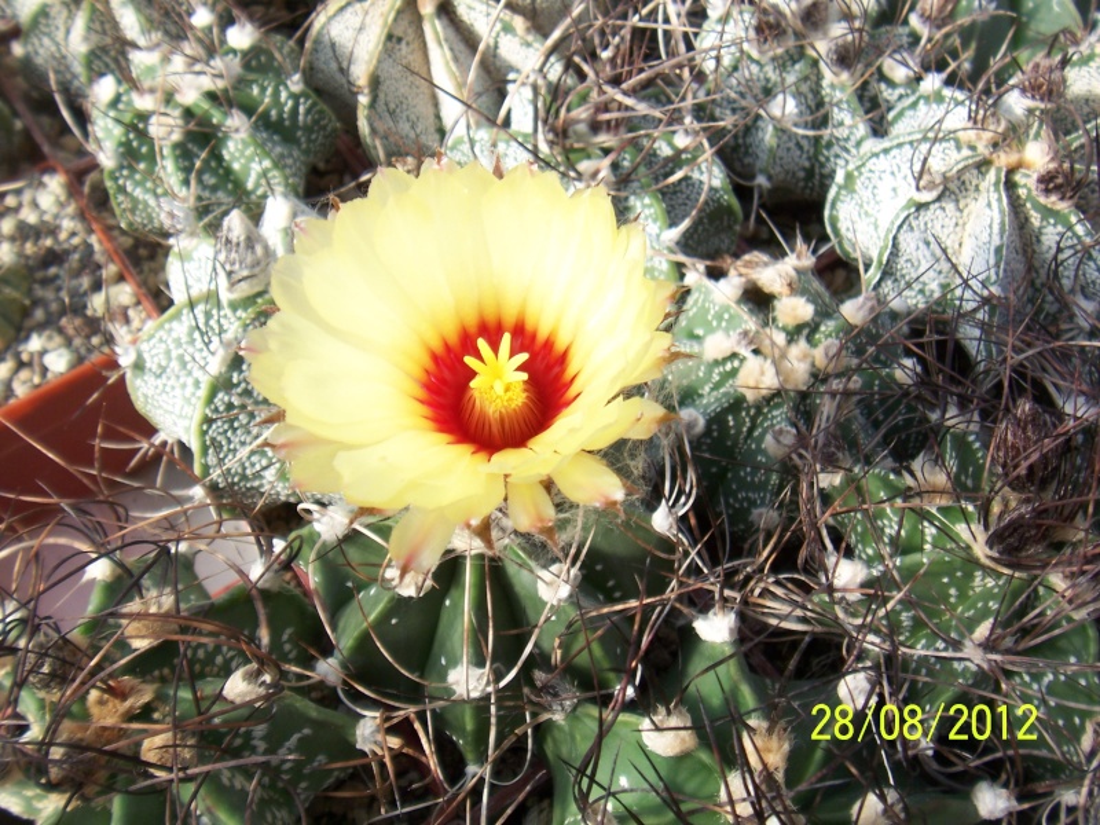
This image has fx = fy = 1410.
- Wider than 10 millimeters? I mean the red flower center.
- Yes.
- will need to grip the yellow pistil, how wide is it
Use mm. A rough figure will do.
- 9 millimeters.
